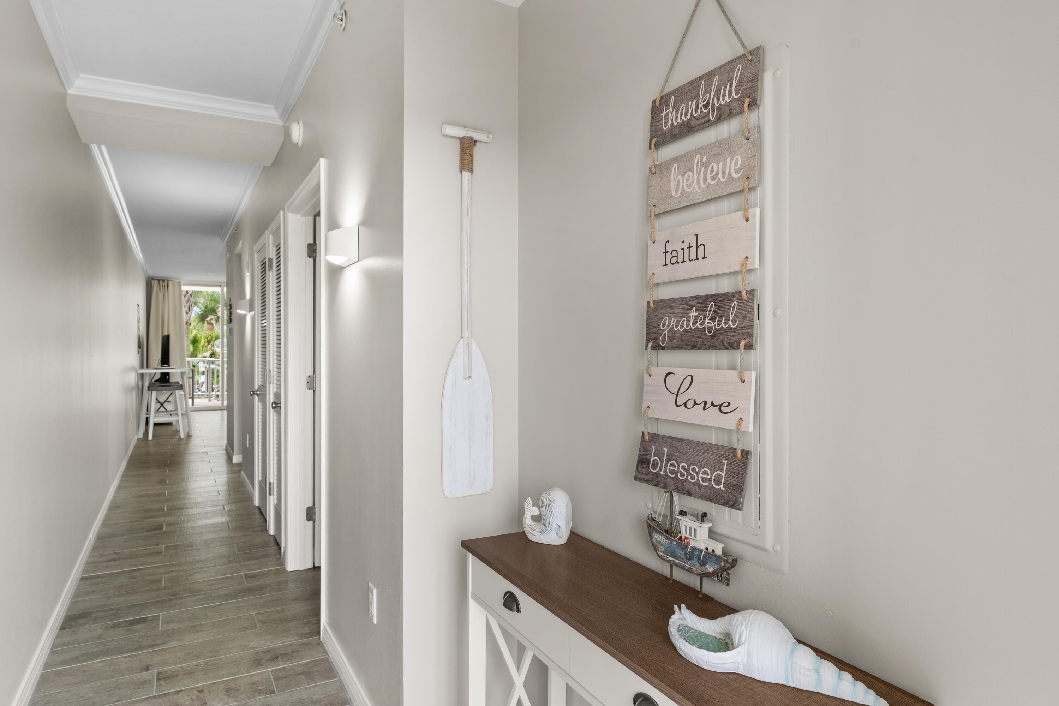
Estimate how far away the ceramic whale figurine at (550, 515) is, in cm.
161.1
